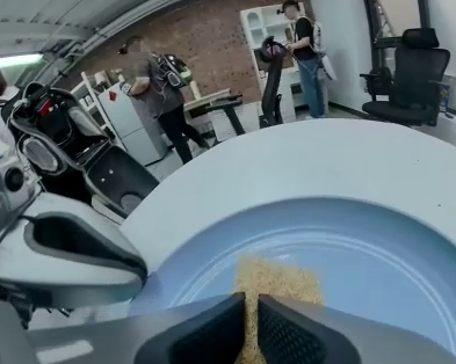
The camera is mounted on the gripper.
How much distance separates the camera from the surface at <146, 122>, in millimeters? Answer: 3057 millimeters
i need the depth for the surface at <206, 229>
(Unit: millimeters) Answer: 147 millimeters
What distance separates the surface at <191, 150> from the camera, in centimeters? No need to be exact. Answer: 292 centimeters
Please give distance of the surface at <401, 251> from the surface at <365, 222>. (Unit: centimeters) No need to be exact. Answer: 3 centimeters
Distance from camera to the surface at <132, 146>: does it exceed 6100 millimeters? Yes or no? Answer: no
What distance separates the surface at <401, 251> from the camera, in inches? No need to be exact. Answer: 3 inches
